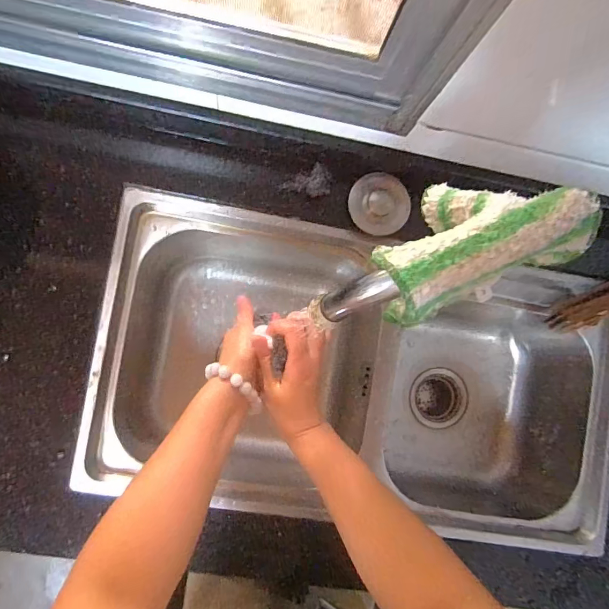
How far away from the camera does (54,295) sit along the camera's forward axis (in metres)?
0.531

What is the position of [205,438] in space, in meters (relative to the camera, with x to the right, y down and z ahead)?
(-0.097, 0.130, 0.393)

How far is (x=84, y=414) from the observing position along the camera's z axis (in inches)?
20.47

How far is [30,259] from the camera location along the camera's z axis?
1.738 feet

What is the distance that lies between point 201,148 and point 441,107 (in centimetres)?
30.0

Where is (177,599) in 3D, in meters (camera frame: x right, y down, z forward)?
(-0.194, 0.449, 0.594)

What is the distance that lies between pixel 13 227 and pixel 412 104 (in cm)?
50.0

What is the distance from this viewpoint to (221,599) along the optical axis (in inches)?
22.80

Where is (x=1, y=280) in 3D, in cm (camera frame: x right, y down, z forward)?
(-38.1, -2.8, 51.4)

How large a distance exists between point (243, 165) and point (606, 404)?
628mm

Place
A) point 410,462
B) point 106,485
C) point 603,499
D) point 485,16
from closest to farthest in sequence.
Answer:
point 485,16 < point 106,485 < point 603,499 < point 410,462

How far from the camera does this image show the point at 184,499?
36.3 cm

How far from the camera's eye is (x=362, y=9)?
547mm

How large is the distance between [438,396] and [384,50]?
59.6 centimetres

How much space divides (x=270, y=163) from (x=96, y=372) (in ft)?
1.179

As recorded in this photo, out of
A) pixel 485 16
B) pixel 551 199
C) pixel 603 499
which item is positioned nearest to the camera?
pixel 551 199

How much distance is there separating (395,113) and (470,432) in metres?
0.560

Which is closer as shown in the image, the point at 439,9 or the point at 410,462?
the point at 439,9

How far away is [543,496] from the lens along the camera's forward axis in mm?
635

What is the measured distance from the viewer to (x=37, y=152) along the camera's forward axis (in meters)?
0.536

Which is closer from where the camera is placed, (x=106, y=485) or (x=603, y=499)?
(x=106, y=485)

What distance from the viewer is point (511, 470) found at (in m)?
0.726

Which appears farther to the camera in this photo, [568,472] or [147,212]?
[568,472]
